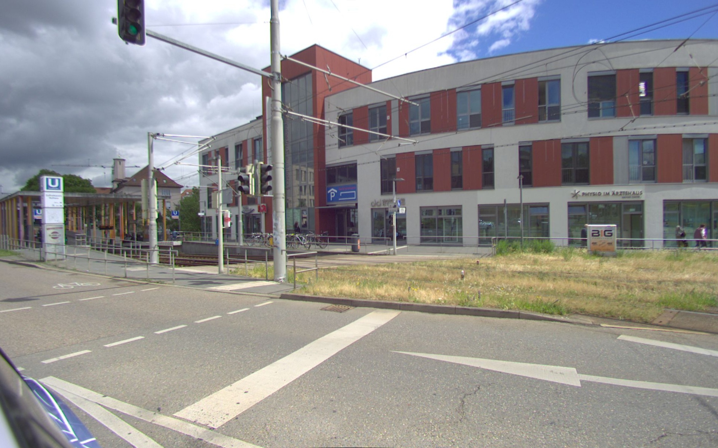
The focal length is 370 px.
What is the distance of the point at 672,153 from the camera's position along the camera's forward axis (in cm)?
2247

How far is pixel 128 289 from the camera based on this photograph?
10.0 metres

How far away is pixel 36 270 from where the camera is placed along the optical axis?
611 inches

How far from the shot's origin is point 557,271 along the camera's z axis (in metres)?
11.7

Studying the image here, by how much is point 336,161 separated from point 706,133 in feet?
79.6

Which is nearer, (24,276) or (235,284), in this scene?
(235,284)

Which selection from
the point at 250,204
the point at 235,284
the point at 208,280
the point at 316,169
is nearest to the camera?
the point at 235,284

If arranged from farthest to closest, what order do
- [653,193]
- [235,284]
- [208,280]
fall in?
[653,193]
[208,280]
[235,284]

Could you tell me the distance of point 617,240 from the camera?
54.8 ft

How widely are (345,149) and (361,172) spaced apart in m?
2.48

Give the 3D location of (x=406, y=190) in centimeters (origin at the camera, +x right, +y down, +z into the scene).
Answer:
(389, -230, 2727)

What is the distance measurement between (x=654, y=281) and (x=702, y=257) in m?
8.37

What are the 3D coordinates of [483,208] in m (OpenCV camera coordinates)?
(8.76, -0.96, 25.06)

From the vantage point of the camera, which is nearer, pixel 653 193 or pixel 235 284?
pixel 235 284

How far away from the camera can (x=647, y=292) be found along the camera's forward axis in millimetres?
7834

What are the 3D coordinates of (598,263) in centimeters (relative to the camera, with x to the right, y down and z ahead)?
(868, 138, 1319)

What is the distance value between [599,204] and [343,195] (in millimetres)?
17734

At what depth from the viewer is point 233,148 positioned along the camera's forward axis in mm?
42085

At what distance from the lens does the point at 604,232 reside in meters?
16.9

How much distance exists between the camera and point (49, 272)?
578 inches

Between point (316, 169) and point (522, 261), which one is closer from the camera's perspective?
point (522, 261)

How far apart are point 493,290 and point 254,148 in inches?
1373

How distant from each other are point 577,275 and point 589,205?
1490 cm
